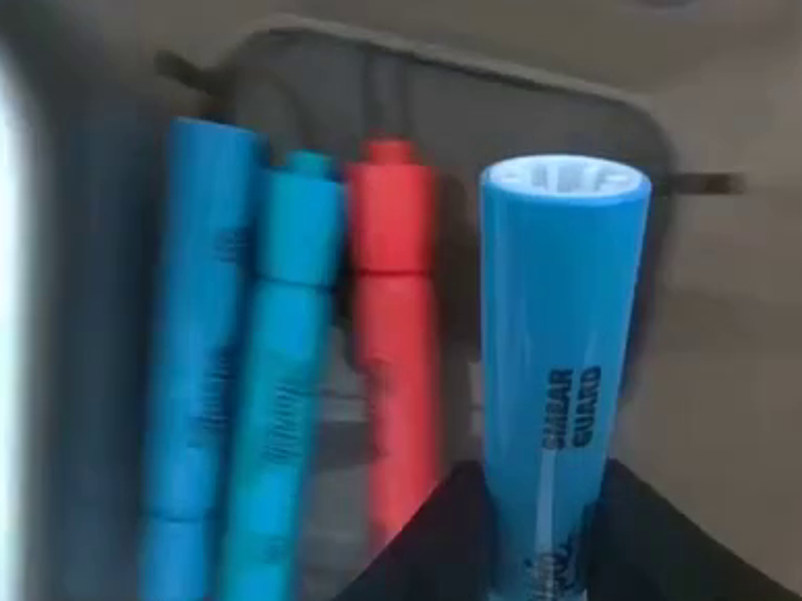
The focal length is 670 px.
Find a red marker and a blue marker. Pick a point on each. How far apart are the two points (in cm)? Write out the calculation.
Red marker: at (392, 183), depth ≈ 15.1 cm
Blue marker: at (305, 197), depth ≈ 15.0 cm
Offset in the image plane ≈ 2.0 cm
Depth offset = 15.1 - 15.0 = 0.1 cm
Total distance = √(offset in the image plane² + depth offset²) = √(2.0² + 0.1²) = 2.0 cm
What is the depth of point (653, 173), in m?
0.173
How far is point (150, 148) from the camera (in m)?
0.160
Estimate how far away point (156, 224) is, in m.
0.158
